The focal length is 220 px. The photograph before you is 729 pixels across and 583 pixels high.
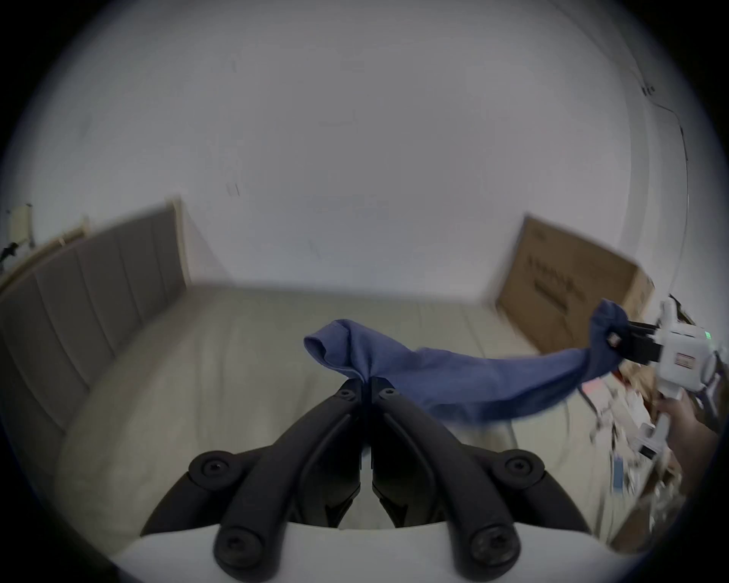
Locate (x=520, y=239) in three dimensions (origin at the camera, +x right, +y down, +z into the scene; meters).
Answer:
(0.756, -0.259, 0.853)

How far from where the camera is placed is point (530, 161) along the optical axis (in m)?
0.672

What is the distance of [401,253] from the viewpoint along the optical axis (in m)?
0.841

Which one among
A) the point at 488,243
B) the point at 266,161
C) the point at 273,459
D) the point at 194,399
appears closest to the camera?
the point at 273,459

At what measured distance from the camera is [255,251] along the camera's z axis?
77.4 cm

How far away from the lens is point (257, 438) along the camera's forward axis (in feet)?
0.986

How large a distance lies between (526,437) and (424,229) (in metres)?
0.769

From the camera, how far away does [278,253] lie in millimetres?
788

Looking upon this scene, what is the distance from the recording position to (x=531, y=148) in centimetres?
63.9

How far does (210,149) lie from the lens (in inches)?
21.90

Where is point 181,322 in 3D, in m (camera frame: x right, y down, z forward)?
(-0.585, 0.097, 0.522)

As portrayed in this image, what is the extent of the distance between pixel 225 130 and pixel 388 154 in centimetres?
62.0

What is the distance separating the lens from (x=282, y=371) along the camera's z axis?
46.2 cm

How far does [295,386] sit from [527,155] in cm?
123.2

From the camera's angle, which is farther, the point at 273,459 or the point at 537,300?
the point at 537,300

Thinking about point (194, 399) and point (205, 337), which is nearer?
point (194, 399)

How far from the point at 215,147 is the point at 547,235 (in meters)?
1.378

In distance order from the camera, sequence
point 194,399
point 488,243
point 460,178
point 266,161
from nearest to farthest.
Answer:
point 194,399 < point 266,161 < point 460,178 < point 488,243

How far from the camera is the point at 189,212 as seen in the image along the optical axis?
2.139 feet

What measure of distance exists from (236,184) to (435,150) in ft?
2.446

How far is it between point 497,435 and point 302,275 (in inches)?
32.72

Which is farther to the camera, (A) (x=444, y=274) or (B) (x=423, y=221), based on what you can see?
(A) (x=444, y=274)

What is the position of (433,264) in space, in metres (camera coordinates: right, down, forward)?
(0.292, -0.119, 0.879)
